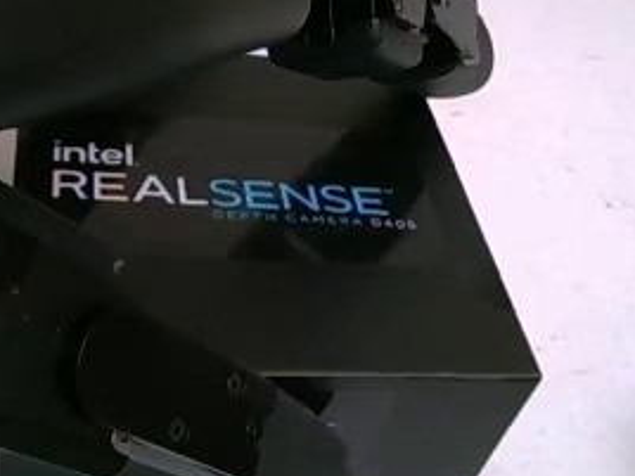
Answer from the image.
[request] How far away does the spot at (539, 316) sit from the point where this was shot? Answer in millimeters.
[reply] 218 millimeters.
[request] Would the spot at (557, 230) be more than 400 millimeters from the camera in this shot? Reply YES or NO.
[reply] NO.
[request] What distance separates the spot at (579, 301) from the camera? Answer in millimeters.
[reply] 223 millimeters.
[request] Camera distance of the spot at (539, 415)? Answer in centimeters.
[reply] 20.0 centimeters.
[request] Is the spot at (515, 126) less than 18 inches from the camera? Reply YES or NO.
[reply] YES.
